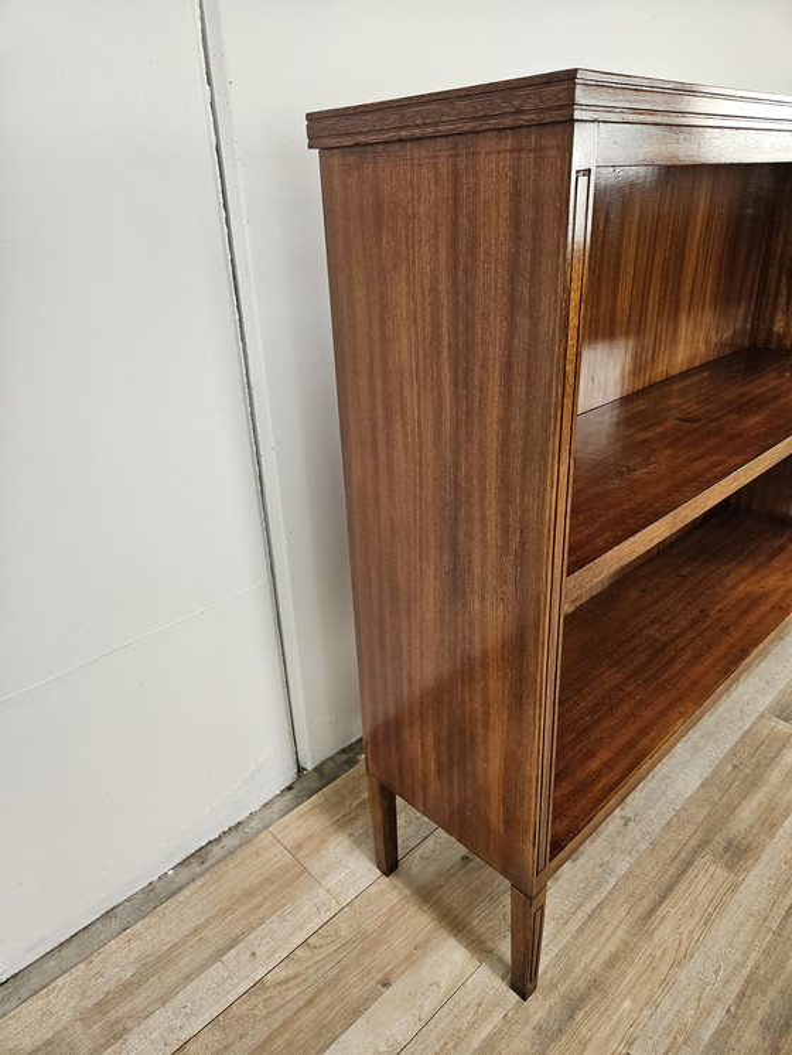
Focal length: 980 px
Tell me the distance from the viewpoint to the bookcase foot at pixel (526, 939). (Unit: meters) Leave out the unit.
1.24
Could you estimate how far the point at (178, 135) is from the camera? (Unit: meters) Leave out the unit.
1.18
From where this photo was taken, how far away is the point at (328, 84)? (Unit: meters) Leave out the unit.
1.28
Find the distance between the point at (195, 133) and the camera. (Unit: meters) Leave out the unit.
1.20
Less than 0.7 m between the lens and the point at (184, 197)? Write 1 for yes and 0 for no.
0
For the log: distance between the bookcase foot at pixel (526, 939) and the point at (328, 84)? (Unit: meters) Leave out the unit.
1.14
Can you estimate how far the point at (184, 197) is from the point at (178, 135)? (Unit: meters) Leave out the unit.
0.07
